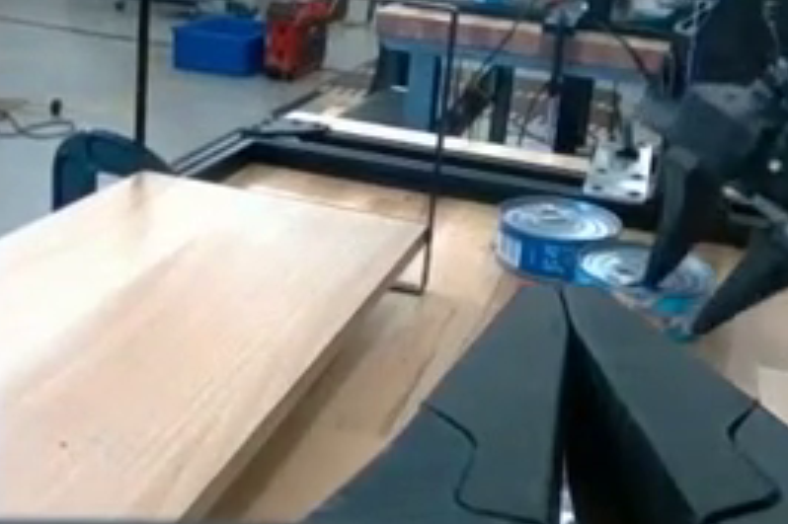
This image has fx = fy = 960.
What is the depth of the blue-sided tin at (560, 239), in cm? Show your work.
Actual size ≈ 6.7 cm
Edges: (499, 234), (600, 243)
Apparent size = √((600 − 499)² + (243 − 234)²) = 101 px
Depth = focal length × actual size ÷ apparent size = 960 × 6.7 ÷ 101 = 63.7 cm
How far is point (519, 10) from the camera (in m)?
2.008
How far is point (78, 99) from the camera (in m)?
3.801
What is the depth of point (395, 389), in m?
0.489
